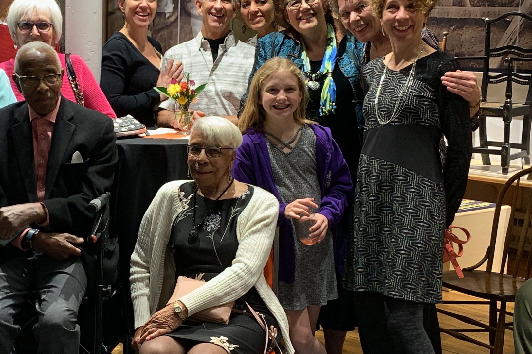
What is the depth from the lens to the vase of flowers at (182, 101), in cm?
369.3
